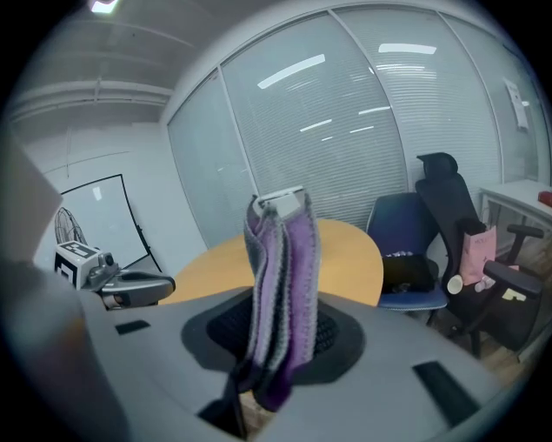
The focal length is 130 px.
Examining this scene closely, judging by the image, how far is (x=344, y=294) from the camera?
27.5 centimetres

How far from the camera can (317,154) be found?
0.790m

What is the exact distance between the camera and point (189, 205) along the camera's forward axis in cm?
154.1

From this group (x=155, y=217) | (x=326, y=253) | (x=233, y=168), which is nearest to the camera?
(x=326, y=253)

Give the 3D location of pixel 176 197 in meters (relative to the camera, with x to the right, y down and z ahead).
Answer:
(-1.264, -0.290, 1.418)

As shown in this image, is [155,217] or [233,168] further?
[155,217]

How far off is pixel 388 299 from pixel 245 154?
130.2cm

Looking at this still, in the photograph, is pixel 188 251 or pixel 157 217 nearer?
pixel 157 217

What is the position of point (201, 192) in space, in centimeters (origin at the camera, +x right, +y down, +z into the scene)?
(-84.0, -31.7, 134.6)

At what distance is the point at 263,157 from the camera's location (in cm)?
94.4

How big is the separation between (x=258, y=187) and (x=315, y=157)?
1.628 ft

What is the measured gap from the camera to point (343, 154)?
2.371 feet

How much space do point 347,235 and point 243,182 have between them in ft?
2.909

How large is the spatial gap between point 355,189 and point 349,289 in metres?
0.700

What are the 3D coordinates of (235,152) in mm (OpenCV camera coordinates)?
(-346, -577, 1011)

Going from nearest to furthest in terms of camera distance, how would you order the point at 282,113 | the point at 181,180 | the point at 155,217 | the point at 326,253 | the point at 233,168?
the point at 326,253
the point at 282,113
the point at 233,168
the point at 155,217
the point at 181,180

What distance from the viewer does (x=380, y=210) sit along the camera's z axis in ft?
2.190

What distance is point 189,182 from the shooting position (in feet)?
4.532

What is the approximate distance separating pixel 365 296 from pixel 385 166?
0.800 metres

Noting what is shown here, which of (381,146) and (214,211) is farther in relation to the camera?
(214,211)

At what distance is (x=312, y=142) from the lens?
774 millimetres

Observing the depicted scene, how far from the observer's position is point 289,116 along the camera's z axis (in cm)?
76.1

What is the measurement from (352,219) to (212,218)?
1.372 m
